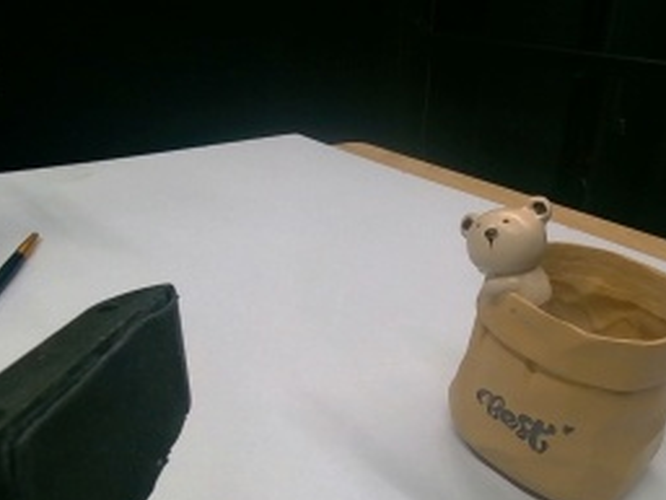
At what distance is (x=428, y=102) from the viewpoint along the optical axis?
1596mm

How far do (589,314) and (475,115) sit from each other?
1.437 metres

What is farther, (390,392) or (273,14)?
(273,14)

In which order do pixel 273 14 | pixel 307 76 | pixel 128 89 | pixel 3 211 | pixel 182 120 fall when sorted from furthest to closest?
pixel 307 76
pixel 273 14
pixel 182 120
pixel 128 89
pixel 3 211

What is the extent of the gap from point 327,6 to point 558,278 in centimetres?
115.6

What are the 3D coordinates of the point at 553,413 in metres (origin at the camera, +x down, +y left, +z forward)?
(0.055, -0.074, 0.179)

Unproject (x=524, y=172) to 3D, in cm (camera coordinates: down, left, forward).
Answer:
(-22.8, -56.2, 159.5)

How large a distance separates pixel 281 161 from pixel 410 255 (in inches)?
10.17

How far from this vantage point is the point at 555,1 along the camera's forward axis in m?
1.602

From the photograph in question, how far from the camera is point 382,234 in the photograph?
0.436 meters

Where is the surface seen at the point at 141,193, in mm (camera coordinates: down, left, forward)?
(-49, 163, 512)

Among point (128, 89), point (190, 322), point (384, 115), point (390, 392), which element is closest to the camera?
point (390, 392)

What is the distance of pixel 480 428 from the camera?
0.206 metres

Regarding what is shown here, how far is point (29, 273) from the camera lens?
0.368 m

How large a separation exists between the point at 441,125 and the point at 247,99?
0.672 metres

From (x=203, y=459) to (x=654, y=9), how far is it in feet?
5.963

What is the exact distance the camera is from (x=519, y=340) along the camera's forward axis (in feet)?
0.601

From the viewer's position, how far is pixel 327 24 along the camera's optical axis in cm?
125.6

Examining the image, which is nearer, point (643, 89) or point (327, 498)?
point (327, 498)

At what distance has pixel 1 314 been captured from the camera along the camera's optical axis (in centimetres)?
32.3

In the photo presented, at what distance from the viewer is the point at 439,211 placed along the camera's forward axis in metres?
0.483

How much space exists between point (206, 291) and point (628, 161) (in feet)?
5.271

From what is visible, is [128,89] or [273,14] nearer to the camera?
[128,89]
